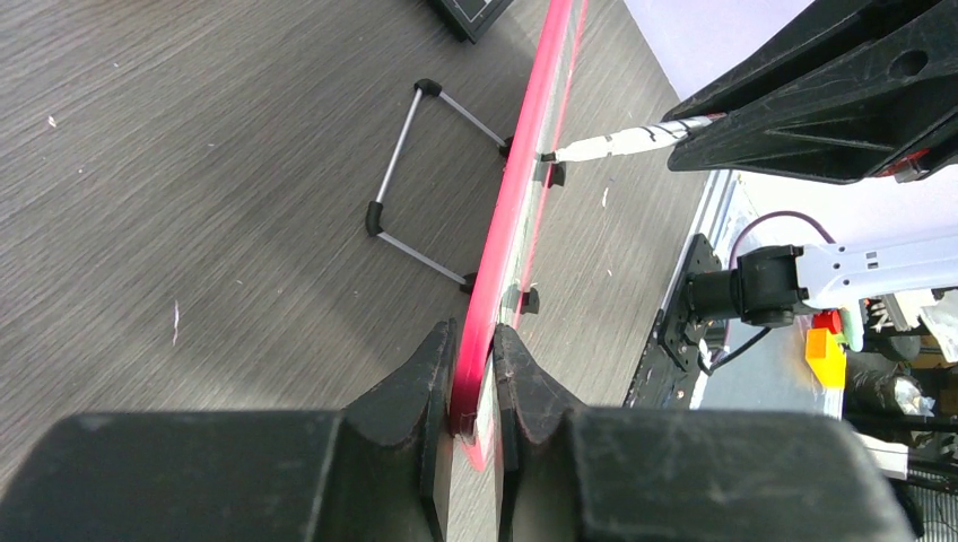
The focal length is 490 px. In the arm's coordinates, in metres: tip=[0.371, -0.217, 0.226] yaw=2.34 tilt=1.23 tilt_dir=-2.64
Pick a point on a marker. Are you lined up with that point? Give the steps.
Marker: at (656, 136)
Going straight down, the gripper lands at: (275, 369)
Gap right in the image ≈ 0.074 m
Gap up in the image ≈ 0.084 m
Image right, in the arm's axes = (cos(yaw), sin(yaw)) = (cos(2.34), sin(2.34)) = (-0.696, 0.718)
Image up, in the arm's axes = (-sin(yaw), cos(yaw)) = (-0.718, -0.696)
Move = gap right * image right + gap up * image up = 0.074 * (-0.696, 0.718) + 0.084 * (-0.718, -0.696) = (-0.112, -0.005) m
New position = tip + move = (0.371, -0.217) + (-0.112, -0.005) = (0.259, -0.222) m
Length of the move = sqrt((-0.112)^2 + (-0.005)^2) = 0.112 m
Lined up (within 0.02 m)? 0.112 >= 0.02, so no
